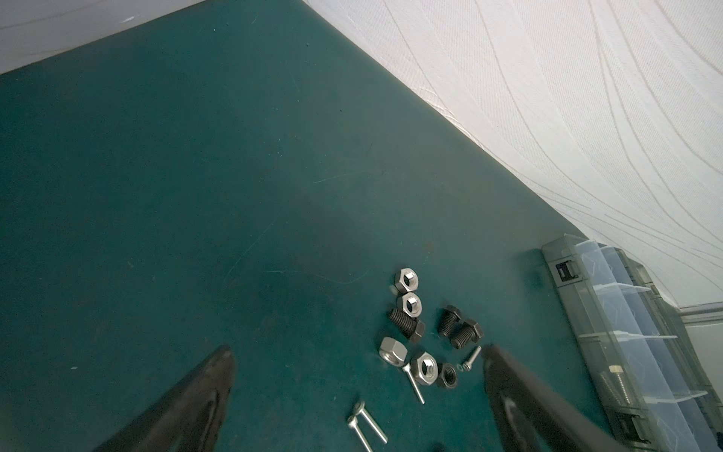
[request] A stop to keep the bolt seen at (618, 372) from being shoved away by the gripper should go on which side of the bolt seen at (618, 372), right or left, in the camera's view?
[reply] right
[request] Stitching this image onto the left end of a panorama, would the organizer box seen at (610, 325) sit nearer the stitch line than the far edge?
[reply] yes
